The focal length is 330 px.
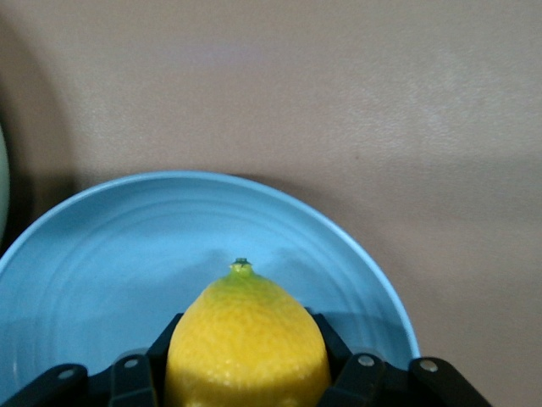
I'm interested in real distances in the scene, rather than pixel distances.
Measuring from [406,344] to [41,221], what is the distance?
15.9cm

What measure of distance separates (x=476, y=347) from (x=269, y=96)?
159mm

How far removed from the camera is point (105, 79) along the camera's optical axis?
0.15 meters

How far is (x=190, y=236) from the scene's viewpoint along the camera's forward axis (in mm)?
150

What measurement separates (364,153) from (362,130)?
0.01 metres

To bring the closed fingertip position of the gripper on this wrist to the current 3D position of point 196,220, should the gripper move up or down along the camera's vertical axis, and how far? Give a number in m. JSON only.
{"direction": "up", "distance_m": 0.053}

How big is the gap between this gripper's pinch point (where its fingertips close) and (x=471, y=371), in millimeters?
114

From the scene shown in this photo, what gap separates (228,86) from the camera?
150 millimetres

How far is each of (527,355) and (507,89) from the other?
0.13 metres

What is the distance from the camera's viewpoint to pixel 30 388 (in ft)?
0.32

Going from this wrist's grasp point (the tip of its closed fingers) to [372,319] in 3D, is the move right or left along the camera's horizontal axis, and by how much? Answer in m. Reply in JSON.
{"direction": "right", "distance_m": 0.054}

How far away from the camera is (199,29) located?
14.7 centimetres

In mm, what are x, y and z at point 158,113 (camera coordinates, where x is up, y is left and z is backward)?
(43, 53, -153)

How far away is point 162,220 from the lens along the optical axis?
0.484 ft

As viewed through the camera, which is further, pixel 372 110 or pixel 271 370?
pixel 372 110

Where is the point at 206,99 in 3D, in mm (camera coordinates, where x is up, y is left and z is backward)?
(48, 31, -151)

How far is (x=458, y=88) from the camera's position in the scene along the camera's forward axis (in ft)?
0.48

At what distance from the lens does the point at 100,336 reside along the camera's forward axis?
0.522 feet

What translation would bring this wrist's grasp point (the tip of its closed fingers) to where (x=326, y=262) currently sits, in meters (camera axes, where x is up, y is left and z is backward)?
(0.035, -0.034, 0.022)

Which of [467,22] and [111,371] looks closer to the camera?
[111,371]

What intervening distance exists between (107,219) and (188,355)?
74 mm

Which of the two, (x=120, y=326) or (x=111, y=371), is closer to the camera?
(x=111, y=371)

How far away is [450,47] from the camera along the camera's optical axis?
14.3 cm

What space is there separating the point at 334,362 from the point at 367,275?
37 mm

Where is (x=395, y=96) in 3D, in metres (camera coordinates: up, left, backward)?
(0.049, -0.055, -0.147)
